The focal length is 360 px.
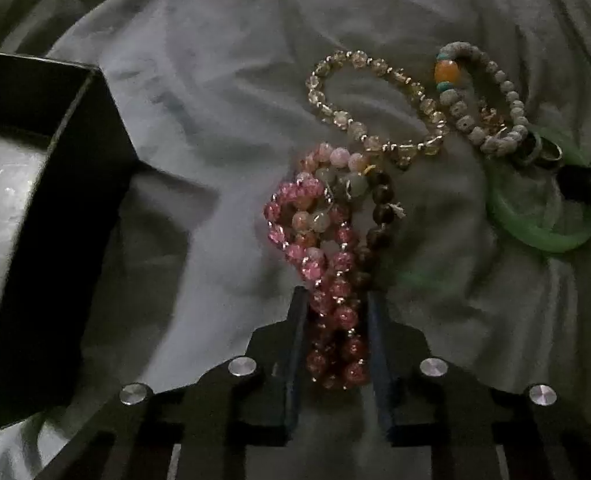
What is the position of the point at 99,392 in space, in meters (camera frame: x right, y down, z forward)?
(-0.078, 0.060, 0.115)

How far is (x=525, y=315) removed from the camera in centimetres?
11.8

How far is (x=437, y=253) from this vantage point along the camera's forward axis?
12.4 centimetres

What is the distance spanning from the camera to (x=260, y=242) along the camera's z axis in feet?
0.433

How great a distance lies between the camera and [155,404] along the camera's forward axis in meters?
0.071

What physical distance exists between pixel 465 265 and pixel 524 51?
0.505 feet

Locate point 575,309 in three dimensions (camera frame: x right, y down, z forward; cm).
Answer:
(11.7, 3.3, 11.5)

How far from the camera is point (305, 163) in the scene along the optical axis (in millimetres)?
134

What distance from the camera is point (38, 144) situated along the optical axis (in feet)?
0.472

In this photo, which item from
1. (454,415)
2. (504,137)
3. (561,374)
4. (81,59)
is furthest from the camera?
(81,59)

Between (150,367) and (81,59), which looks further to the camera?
(81,59)

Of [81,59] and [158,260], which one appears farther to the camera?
[81,59]

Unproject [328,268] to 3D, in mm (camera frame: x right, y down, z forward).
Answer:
(11, 10, 120)

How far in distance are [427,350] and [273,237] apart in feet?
0.226

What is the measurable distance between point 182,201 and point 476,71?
15.9cm

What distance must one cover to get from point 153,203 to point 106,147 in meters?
0.037

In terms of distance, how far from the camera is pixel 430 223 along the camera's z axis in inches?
4.99

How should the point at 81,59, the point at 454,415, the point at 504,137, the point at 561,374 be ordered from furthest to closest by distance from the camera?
the point at 81,59, the point at 504,137, the point at 561,374, the point at 454,415

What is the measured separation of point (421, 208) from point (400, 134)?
0.033m

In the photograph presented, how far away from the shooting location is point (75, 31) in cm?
15.7

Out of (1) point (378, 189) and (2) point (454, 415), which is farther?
(1) point (378, 189)

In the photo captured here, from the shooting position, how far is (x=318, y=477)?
0.306 feet

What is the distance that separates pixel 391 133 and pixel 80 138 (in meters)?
0.117
